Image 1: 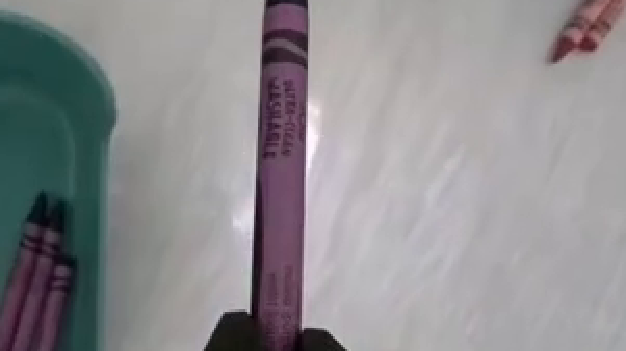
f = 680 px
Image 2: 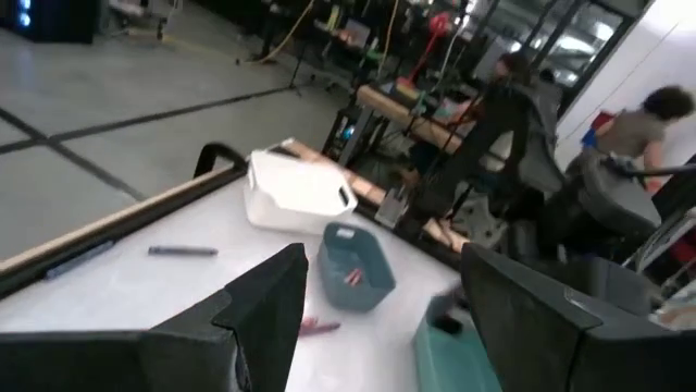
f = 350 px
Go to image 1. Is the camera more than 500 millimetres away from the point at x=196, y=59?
no
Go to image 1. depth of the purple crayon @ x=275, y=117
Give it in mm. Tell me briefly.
112 millimetres, roughly.
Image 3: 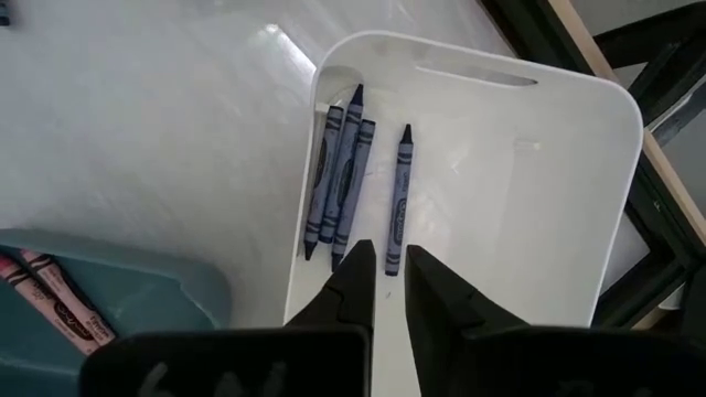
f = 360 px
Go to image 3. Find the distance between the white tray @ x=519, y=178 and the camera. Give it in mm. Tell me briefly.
The white tray @ x=519, y=178 sits about 216 millimetres away.
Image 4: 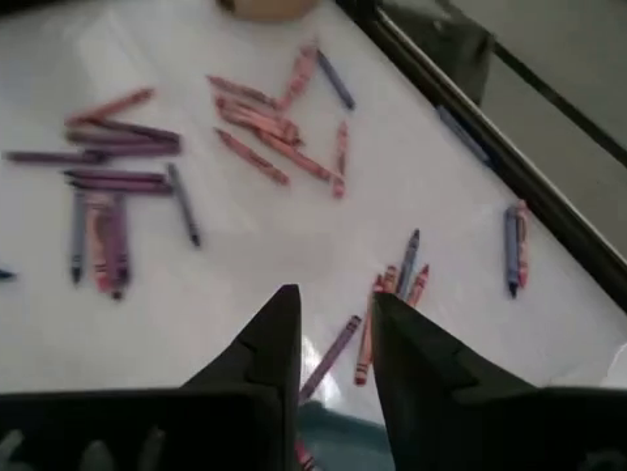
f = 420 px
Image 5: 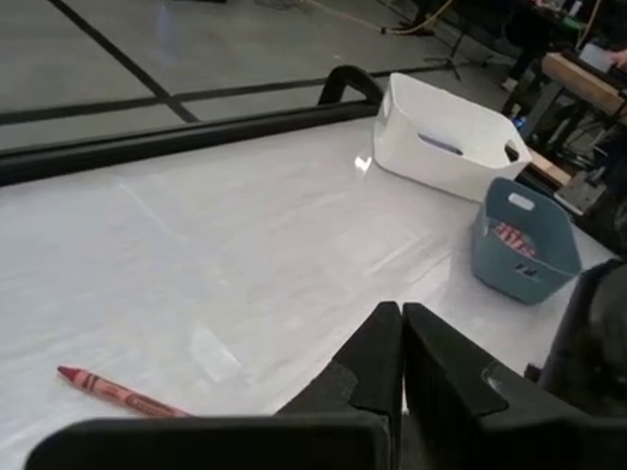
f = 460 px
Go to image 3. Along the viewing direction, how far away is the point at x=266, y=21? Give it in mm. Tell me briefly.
192 millimetres from the camera.
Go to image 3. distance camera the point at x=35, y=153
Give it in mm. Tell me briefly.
About 191 millimetres from the camera.
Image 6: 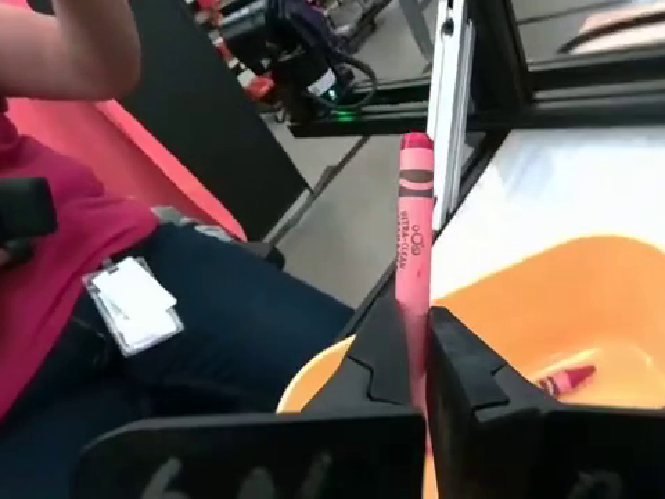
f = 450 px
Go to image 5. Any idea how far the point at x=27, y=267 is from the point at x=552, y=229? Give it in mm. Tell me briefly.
That's roughly 551 millimetres.
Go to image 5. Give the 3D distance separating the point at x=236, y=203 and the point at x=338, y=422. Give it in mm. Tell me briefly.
Roughly 429 millimetres in a straight line.
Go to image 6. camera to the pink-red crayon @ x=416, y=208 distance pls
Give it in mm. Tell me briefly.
The camera is 101 millimetres from the pink-red crayon @ x=416, y=208.
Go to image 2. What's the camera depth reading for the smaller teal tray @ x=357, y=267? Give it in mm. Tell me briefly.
I'd say 637 millimetres.
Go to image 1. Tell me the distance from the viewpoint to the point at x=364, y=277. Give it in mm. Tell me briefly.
I'd estimate 347 millimetres.
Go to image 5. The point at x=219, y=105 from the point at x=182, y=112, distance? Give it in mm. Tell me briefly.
Straight line: 194 millimetres.
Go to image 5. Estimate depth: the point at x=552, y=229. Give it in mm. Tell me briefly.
Roughly 558 millimetres from the viewpoint.
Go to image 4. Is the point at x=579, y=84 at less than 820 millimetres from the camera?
no
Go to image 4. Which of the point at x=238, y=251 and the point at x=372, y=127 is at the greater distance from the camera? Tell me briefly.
It would be the point at x=372, y=127.
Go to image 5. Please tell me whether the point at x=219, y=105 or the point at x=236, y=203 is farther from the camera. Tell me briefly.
I'd go with the point at x=219, y=105.
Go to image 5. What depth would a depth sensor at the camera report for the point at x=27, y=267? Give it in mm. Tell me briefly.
The depth is 331 millimetres.
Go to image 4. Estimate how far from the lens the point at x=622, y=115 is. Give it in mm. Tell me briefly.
Depth: 1666 millimetres.
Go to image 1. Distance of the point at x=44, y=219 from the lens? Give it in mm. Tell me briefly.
Roughly 275 millimetres.
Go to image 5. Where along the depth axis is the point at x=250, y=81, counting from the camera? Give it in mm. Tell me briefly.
2366 millimetres.
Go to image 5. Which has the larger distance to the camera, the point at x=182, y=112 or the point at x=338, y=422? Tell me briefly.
the point at x=182, y=112
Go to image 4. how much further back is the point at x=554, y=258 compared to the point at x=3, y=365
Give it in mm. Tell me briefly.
The point at x=554, y=258 is farther by 88 millimetres.
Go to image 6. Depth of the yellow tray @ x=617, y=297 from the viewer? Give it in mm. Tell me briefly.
Somewhere near 168 millimetres.
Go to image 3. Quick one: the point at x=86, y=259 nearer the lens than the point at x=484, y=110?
yes
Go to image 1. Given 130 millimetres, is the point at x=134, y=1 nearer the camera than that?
no
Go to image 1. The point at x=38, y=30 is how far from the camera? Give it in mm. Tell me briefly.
Approximately 202 millimetres.
